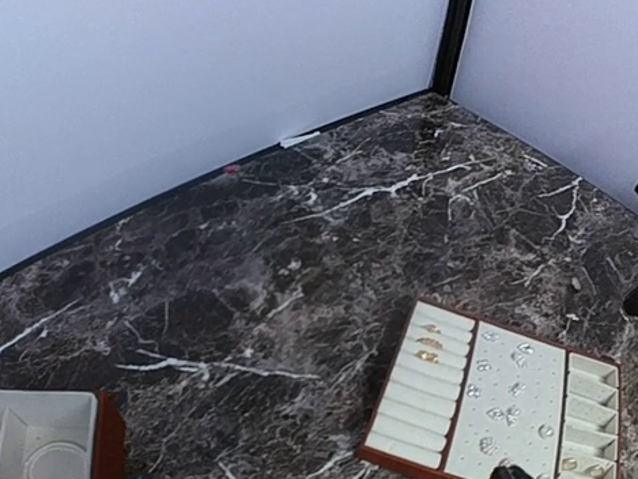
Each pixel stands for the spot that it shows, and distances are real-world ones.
Give an estimate of the distance between pixel (438,347) and pixel (178,93). Write numbers in words.
Answer: three hundred seventy-eight millimetres
Range to pixel (472,153)? Write numbers in words.
Answer: six hundred thirty-eight millimetres
What depth would a depth sensor at the camera report for pixel (123,388)? Write numbers in words.
Answer: three hundred forty-five millimetres
How far away does pixel (181,90) sit from the point where this was shot? Write numbers in words.
Answer: four hundred ninety millimetres
I need the actual distance from pixel (380,340) to pixel (472,153), not the on-screen one. Write numbers in words.
Answer: three hundred sixty millimetres
